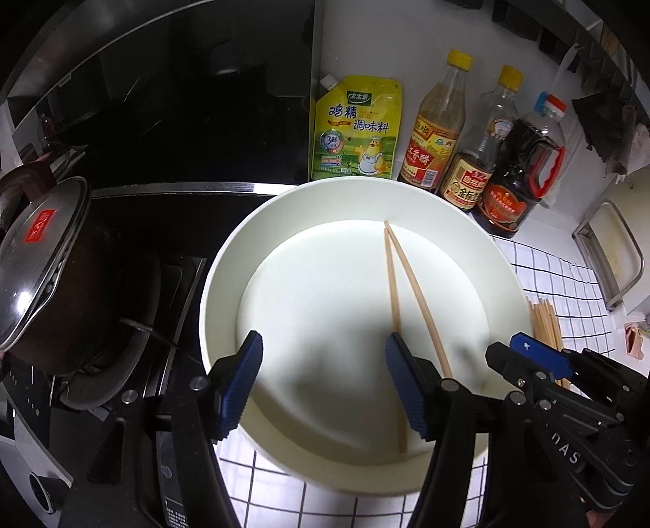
Please tell me the depth of the spot at (449, 187) as seen from the camera. Use cm. A rough figure will do.

About 33 cm

How far does the camera sit from the spot at (335, 145), in cm? A rough figure will do.

About 33 cm

What's the as-the-crow-flies distance from the spot at (492, 387) to the spot at (449, 187), in cm? A rough figure will do.

About 29 cm

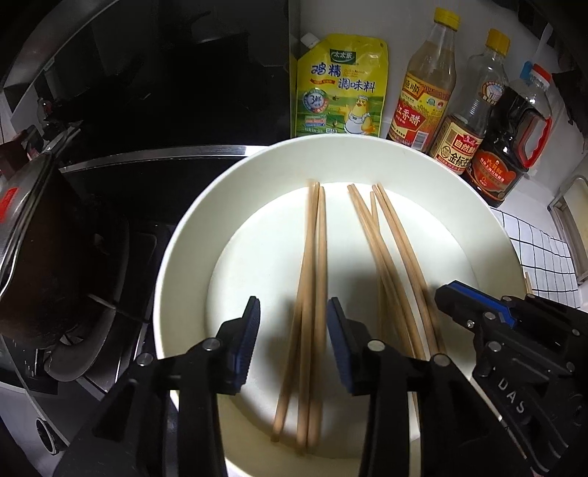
Please tell me the depth of the spot at (168, 252) as seen from the camera. Use cm. A rough figure will do.

About 13 cm

How far does the camera sit from the spot at (272, 378), in cm? A rough figure will do.

About 14 cm

What's the as-the-crow-flies distance from the spot at (125, 360) to the spot at (395, 305), in cm? A rough figure will do.

About 26 cm

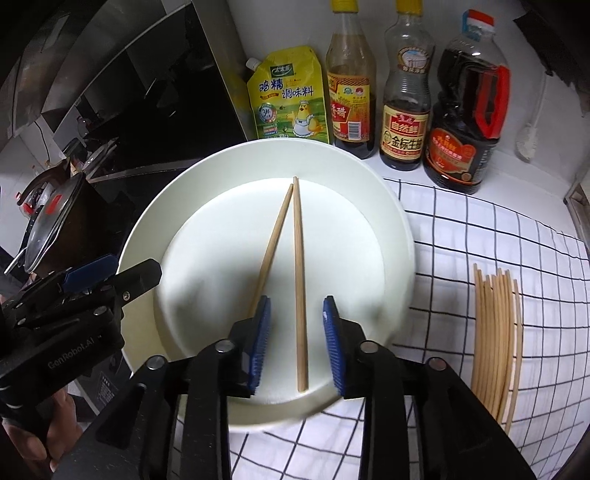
Please tell me the depth of the spot at (134, 342) as seen from the camera. Use cm. A rough figure will do.

About 16 cm

How far does the camera sit from the spot at (266, 424), in cm? A rough figure will do.

About 11 cm

What's the as-the-crow-flies distance from the spot at (170, 256) to the spot at (410, 215), in cm? A rough figure will do.

About 30 cm

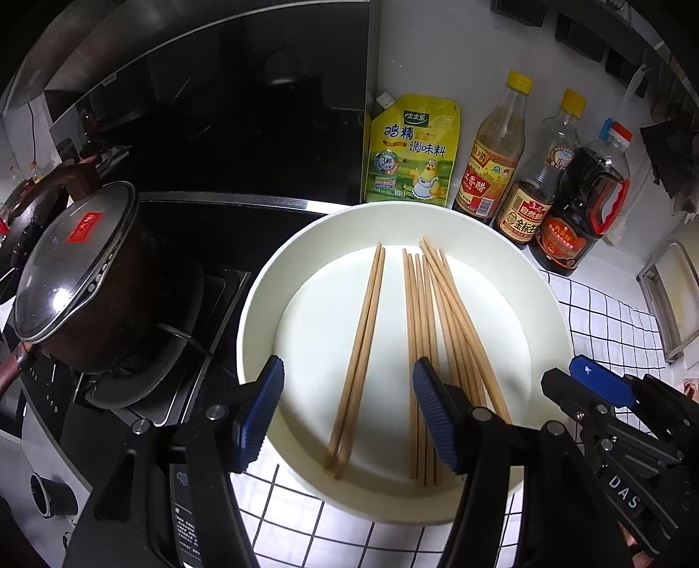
Please tell me the depth of the spot at (157, 445) as seen from the camera. Use cm. A rough figure will do.

About 6 cm

How far does the camera sit from the spot at (406, 108), in cm? A rough figure will do.

About 30 cm

What's the as-the-crow-flies distance from the spot at (375, 260) to the spot at (195, 379), in cm? A rough figure will do.

About 23 cm

